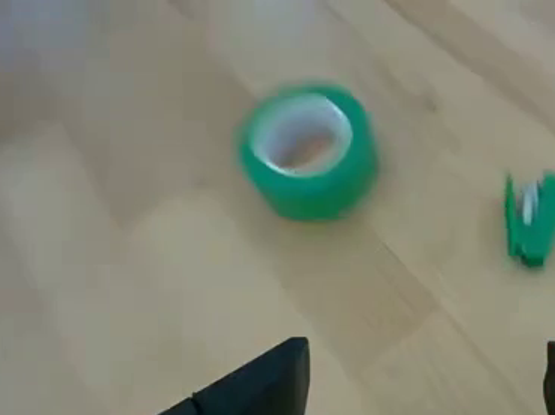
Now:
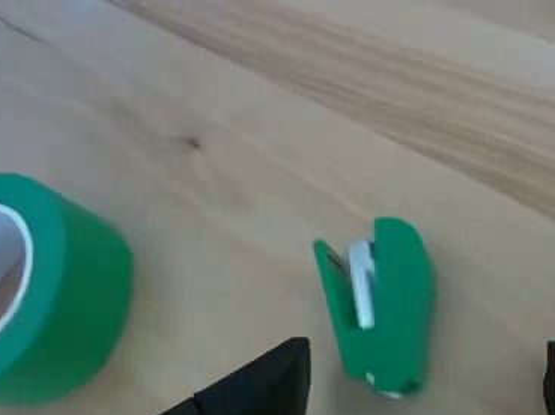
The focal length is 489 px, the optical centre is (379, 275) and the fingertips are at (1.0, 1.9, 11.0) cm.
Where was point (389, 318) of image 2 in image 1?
[540, 223]
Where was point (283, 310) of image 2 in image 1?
[465, 210]
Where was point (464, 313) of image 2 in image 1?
out of view
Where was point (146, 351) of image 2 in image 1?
[375, 211]
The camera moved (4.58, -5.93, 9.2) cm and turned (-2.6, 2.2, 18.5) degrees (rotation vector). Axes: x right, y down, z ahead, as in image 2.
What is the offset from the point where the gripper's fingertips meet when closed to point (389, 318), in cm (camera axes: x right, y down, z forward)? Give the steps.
In image 1: (540, 223)
Lens distortion: small
Corrected for the turn = (540, 223) rotated by (2.6, -2.2, -18.5) degrees = (493, 156)
Parallax in y = 156 - 318 = -162 px
Pixels from centre = 156 - 275 = -119 px
Depth = (focal length * move down - pixels from centre * move ahead) / parallax = (489 * (-5.93) - (-119) * 9.2) / (-162) = (-2899.77 - (-1094.8)) / (-162) = -1804.97 / (-162) = 11.1 cm
Right of the camera = (x - centre x) * depth / focal length = (389 - 379) * 11.1 / 489 = 0.2 cm
Down from the camera = (y - centre y) * depth / focal length = (318 - 275) * 11.1 / 489 = 1.0 cm
From the fingertips = (right, down, depth) - fingertips = (0.2, 1.0, 11.1) - (1.0, 1.9, 11.0) = (-0.8, -0.9, 0.1) cm
Between the fingers? maybe
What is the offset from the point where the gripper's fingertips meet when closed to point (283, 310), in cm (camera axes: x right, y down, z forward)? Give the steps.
In image 1: (465, 210)
Lens distortion: small
Corrected for the turn = (465, 210) rotated by (2.6, -2.2, -18.5) degrees = (418, 167)
Parallax in y = 167 - 310 = -143 px
Pixels from centre = 167 - 275 = -108 px
Depth = (focal length * move down - pixels from centre * move ahead) / parallax = (489 * (-5.93) - (-108) * 9.2) / (-143) = (-2899.77 - (-993.6)) / (-143) = -1906.17 / (-143) = 13.3 cm
Right of the camera = (x - centre x) * depth / focal length = (283 - 379) * 13.3 / 489 = -2.6 cm
Down from the camera = (y - centre y) * depth / focal length = (310 - 275) * 13.3 / 489 = 1.0 cm
From the fingertips = (right, down, depth) - fingertips = (-2.6, 1.0, 13.3) - (1.0, 1.9, 11.0) = (-3.6, -0.9, 2.3) cm
Between the fingers? no
